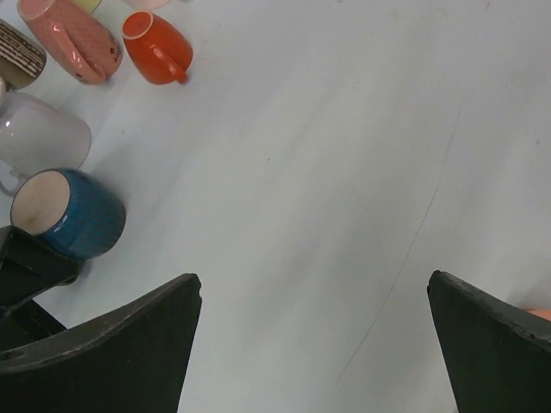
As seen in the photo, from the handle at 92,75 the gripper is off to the right.
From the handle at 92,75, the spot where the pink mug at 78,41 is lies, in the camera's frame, 2 mm left, 28 mm up and 22 mm back.
